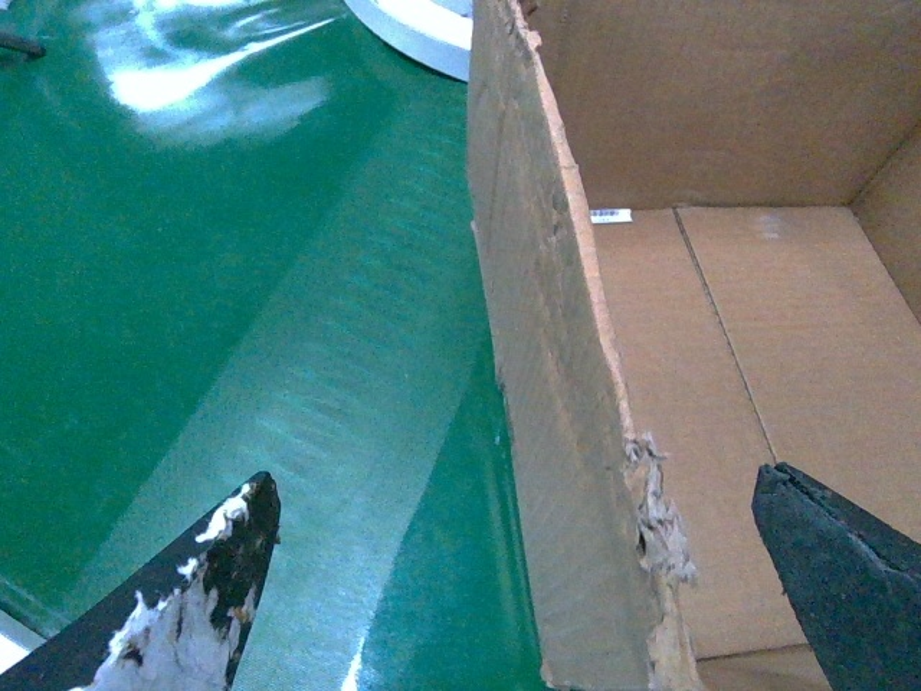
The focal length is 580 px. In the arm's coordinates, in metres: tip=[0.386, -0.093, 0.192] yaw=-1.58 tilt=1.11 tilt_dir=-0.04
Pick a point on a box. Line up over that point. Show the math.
Box: at (721, 334)
Going straight down, the gripper lands at: (473, 646)
Gap right in the picture ~ 0.168 m
Gap up in the picture ~ 0.185 m
Picture right, in the arm's axes = (cos(yaw), sin(yaw)) = (cos(-1.58), sin(-1.58)) = (-0.009, -1.000)
Picture up, in the arm's axes = (-sin(yaw), cos(yaw)) = (1.000, -0.009)
Move = gap right * picture right + gap up * picture up = 0.168 * (-0.009, -1.000) + 0.185 * (1.000, -0.009) = (0.183, -0.170) m
Goal = tip + move = (0.386, -0.093) + (0.183, -0.170) = (0.569, -0.263) m
Distance to move = sqrt(0.183**2 + (-0.170)**2) = 0.250 m
Lined up before the move (within 0.02 m)? 0.250 >= 0.02, so no
